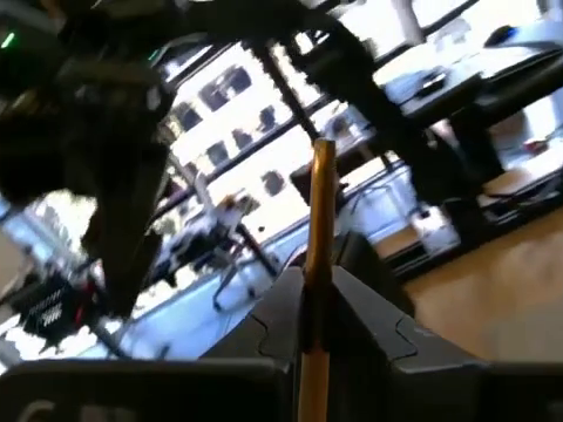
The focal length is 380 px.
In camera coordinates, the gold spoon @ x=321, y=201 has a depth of 9.5 cm.
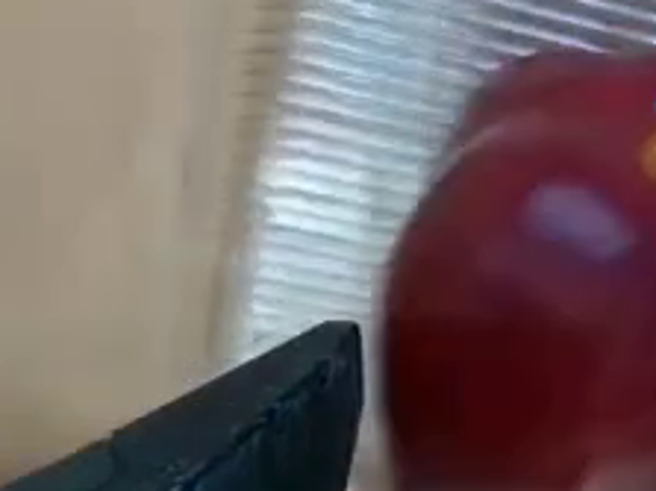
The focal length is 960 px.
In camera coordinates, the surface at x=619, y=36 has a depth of 14.1 cm.
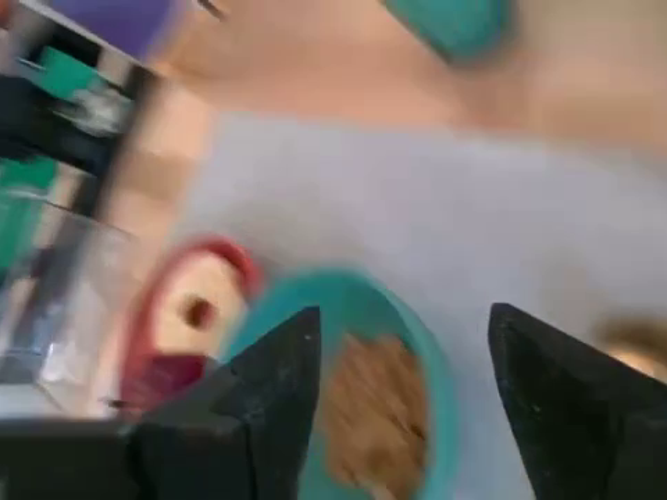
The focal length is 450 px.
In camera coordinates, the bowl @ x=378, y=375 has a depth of 25.4 cm.
